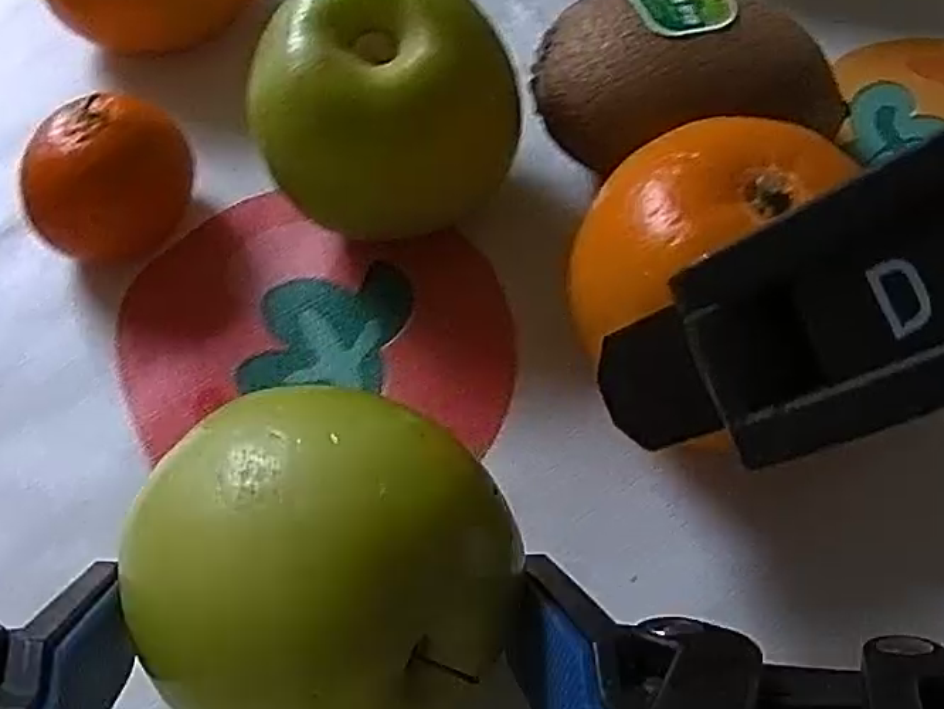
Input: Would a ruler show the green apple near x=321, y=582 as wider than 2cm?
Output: Yes.
